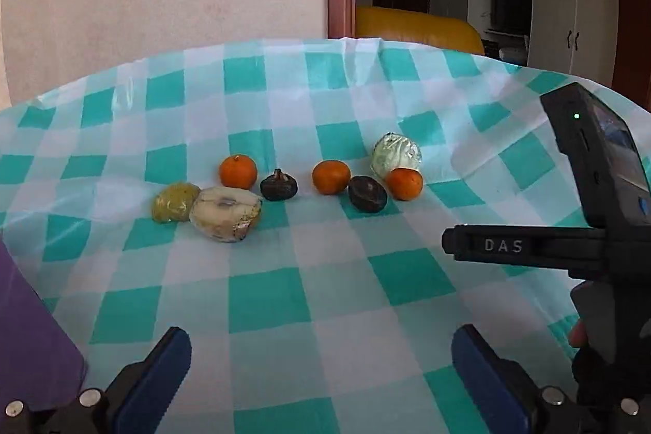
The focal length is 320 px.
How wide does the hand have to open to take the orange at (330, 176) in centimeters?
4.1 centimetres
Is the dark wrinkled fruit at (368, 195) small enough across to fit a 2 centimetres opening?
no
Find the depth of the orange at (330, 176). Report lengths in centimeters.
33.0 centimetres
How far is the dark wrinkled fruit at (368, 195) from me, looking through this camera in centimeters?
30.8 centimetres
